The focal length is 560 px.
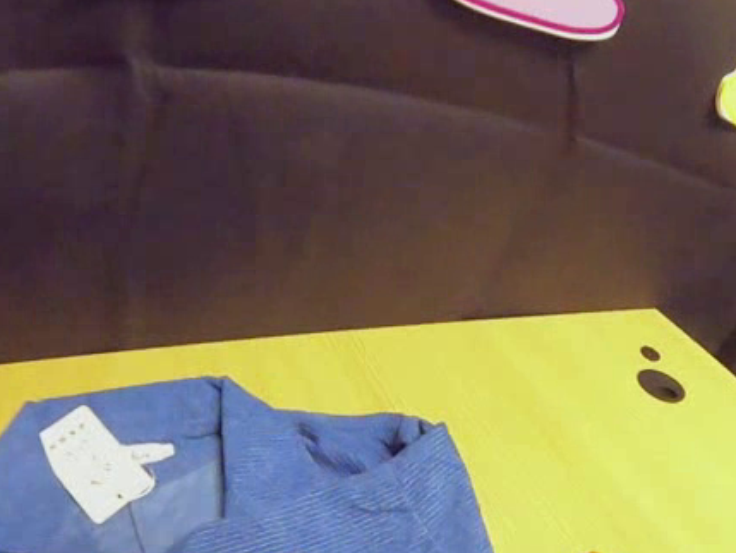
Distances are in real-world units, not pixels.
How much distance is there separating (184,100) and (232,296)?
0.179m

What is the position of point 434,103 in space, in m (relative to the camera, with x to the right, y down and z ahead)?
(0.045, -0.148, 0.391)

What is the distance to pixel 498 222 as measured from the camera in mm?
478

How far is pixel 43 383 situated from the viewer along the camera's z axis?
0.379 meters

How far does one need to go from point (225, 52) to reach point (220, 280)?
0.632 feet

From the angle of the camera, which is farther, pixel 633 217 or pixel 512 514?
pixel 633 217

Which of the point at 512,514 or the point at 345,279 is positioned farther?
the point at 345,279

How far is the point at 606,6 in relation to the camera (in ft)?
1.172

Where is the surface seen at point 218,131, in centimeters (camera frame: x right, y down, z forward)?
(-10.0, -11.2, 34.6)

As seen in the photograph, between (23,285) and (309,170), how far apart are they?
0.227m

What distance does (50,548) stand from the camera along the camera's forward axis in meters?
0.255

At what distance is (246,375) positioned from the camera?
42.6 centimetres

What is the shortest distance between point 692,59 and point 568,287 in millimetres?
306

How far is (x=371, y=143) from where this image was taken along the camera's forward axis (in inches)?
15.45

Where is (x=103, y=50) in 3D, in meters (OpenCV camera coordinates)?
(-0.163, -0.164, 0.283)

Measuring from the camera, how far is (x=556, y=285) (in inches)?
21.51

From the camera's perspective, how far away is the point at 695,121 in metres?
0.471

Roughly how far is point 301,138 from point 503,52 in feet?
0.542

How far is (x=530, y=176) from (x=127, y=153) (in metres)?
0.320

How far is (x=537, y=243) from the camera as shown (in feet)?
1.664
